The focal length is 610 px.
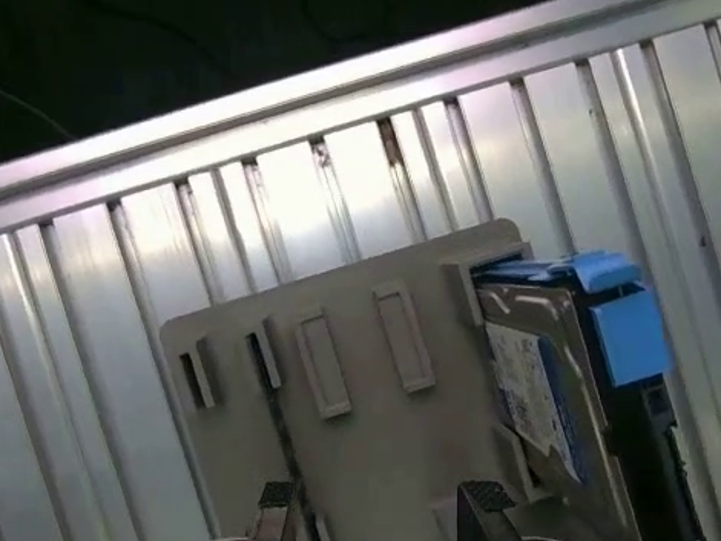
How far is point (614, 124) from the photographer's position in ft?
1.163

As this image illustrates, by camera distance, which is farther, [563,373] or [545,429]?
[545,429]

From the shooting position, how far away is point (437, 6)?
118.1 centimetres

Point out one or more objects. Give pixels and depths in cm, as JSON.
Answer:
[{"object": "grey tray", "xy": [376, 465], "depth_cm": 33.7}]

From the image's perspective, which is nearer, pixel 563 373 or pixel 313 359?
pixel 563 373

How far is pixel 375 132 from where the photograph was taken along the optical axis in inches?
13.63

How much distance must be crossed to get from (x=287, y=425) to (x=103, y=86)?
1.032m

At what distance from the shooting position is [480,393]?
33.9cm

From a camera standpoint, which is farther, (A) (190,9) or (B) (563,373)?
(A) (190,9)

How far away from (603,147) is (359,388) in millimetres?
197

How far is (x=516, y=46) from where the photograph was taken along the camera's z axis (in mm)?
358

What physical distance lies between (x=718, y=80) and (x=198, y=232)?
1.028ft

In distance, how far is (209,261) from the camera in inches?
13.51

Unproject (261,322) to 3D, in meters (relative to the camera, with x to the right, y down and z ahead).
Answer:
(-0.051, 0.027, 0.314)

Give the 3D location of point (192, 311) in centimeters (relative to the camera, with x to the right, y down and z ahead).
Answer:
(-9.4, 2.3, 33.9)

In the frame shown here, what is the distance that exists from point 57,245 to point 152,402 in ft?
0.339

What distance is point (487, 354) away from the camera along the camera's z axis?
13.32 inches

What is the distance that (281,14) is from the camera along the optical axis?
1.164 meters
